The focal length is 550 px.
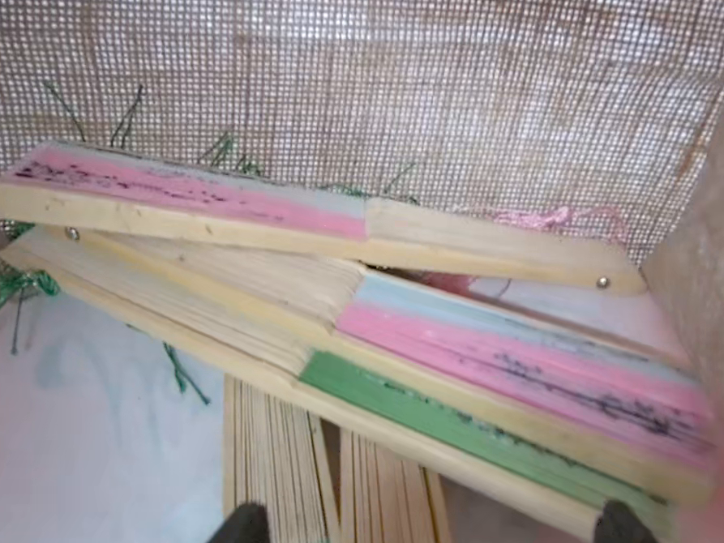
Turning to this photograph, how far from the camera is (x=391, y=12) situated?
0.565 feet

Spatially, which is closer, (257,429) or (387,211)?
(257,429)

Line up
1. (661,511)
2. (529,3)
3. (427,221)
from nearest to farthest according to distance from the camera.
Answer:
(661,511), (529,3), (427,221)

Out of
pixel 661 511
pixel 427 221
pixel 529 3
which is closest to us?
pixel 661 511

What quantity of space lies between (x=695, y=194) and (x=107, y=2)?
0.692ft

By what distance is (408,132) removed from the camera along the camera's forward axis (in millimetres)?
195

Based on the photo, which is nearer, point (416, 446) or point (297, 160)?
point (416, 446)

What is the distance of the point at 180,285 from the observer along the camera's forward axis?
180 mm

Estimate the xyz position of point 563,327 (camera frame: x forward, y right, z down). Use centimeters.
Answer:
(18.8, 7.3, 1.8)

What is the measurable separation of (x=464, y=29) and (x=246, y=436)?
0.137 m

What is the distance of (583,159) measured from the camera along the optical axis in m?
0.198

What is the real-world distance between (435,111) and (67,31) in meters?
0.118

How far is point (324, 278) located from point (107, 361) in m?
0.072

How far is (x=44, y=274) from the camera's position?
190mm

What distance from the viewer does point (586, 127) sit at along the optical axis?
19.1cm

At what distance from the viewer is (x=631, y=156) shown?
195 millimetres

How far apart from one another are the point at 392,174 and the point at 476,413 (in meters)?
0.090

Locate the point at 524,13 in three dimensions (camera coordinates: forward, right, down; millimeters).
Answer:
(172, 55, -81)

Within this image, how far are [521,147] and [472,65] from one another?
1.42 inches

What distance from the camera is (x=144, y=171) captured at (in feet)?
0.630

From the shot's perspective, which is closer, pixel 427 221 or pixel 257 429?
pixel 257 429

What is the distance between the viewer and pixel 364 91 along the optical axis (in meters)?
0.187

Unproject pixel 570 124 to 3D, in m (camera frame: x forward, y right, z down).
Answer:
(0.191, 0.078, -0.052)
